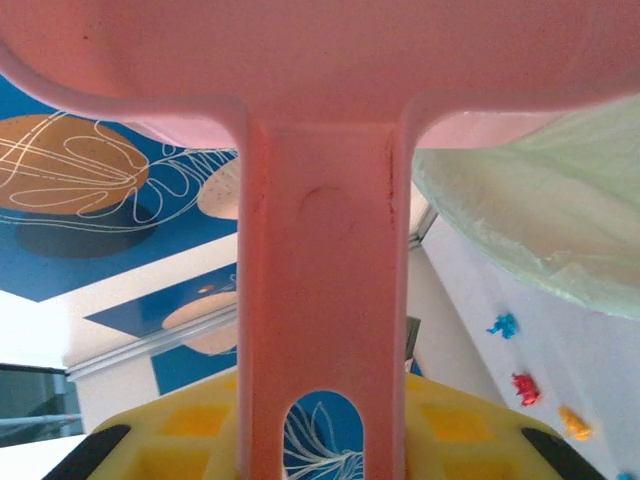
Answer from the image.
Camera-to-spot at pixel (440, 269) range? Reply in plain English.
Relative to the camera, the spot at pixel (440, 269) sits at a depth of 0.959 m.
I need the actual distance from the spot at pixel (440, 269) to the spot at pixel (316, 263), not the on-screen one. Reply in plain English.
Measured point to point, the spot at pixel (440, 269) and the spot at pixel (316, 263) are 0.946 m apart.
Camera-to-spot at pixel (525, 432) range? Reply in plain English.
The distance between the lens and the spot at pixel (525, 432) is 0.062 m.
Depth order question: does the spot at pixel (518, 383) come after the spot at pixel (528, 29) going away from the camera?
Yep.
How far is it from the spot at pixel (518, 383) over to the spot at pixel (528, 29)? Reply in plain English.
Taking depth into account, the spot at pixel (518, 383) and the spot at pixel (528, 29) are 0.788 m apart.
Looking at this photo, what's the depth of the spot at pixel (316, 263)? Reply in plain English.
In this image, the depth of the spot at pixel (316, 263) is roughly 0.064 m.
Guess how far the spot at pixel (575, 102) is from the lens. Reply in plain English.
The depth of the spot at pixel (575, 102) is 0.057 m.
